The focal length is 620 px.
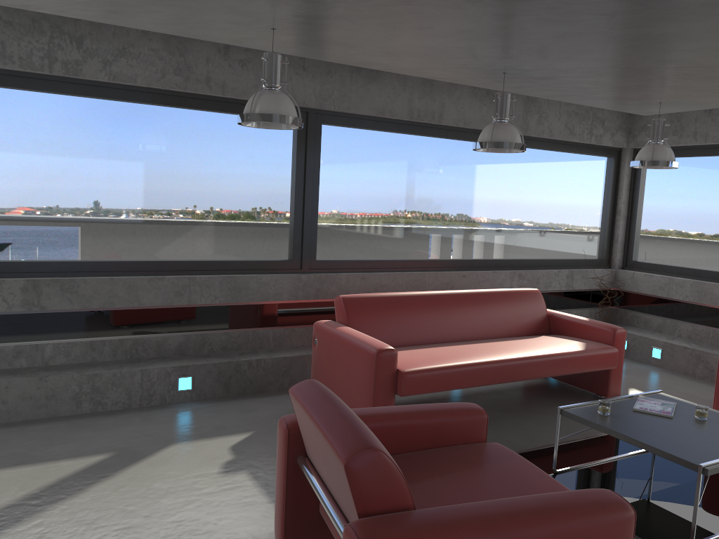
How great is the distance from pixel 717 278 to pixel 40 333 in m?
6.66

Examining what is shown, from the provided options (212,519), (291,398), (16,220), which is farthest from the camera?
(16,220)

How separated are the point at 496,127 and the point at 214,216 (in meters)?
2.46

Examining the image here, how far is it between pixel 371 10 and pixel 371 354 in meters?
2.20

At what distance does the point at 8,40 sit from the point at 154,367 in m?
2.55

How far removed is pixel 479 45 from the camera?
3.80 m

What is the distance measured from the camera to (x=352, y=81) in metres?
5.68

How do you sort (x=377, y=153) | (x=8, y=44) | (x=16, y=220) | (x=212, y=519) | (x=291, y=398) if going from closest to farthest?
1. (x=291, y=398)
2. (x=212, y=519)
3. (x=8, y=44)
4. (x=16, y=220)
5. (x=377, y=153)

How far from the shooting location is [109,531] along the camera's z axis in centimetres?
304

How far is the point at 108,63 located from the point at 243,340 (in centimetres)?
247

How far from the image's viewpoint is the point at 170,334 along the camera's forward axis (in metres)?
5.15

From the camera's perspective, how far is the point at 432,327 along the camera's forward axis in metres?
5.36

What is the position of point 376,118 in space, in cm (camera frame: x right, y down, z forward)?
(16, -144, 593)

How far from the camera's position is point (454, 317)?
5498 millimetres

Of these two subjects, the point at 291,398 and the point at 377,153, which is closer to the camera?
the point at 291,398

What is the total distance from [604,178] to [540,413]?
3797 millimetres

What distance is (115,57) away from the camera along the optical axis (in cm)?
469

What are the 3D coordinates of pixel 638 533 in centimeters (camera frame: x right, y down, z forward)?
(147, 139, 328)

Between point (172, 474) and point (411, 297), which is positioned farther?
point (411, 297)

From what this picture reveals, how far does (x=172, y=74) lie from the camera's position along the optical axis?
4.91m

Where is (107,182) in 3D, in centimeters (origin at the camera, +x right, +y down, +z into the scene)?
(-198, -69, 491)

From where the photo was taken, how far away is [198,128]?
520cm

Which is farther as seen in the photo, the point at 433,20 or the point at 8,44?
the point at 8,44
